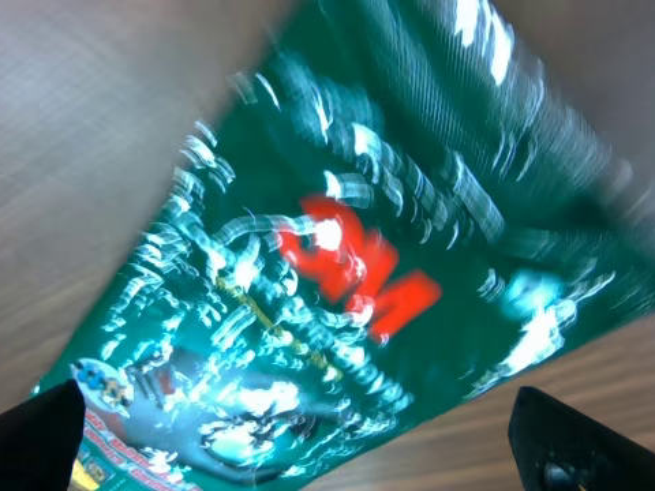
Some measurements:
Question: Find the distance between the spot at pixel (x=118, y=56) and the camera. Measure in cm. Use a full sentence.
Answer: The distance between the camera and the spot at pixel (x=118, y=56) comes out to 14.0 centimeters.

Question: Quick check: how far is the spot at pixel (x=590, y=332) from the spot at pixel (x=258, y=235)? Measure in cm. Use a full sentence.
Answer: The distance from the spot at pixel (x=590, y=332) to the spot at pixel (x=258, y=235) is 12.5 centimeters.

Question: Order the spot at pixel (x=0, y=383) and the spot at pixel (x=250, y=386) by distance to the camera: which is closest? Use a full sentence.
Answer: In the depth comparison of the spot at pixel (x=0, y=383) and the spot at pixel (x=250, y=386), the closer one is the spot at pixel (x=250, y=386).

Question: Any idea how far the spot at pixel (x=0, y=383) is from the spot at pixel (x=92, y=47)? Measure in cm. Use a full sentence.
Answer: The segment joining the spot at pixel (x=0, y=383) and the spot at pixel (x=92, y=47) has a length of 20.1 centimeters.

